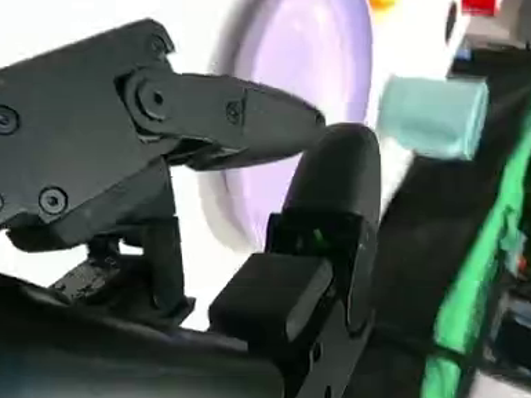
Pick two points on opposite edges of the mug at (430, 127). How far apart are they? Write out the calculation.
Real span: about 7.9 cm
Opposite edges: (429, 157), (433, 80)
Span in the image = sqrt((433 - 429)^2 + (157 - 80)^2) = 77 px
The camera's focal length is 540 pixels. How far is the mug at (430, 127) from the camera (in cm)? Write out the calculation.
Depth = focal length * real span / span in the image = 540 * 7.9 / 77 = 55.4 cm
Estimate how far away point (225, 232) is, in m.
0.348
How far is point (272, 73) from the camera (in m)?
0.340
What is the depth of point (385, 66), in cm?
53.9
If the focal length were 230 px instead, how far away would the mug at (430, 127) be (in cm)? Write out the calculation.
Depth = focal length * real span / span in the image = 230 * 7.9 / 77 = 23.6 cm
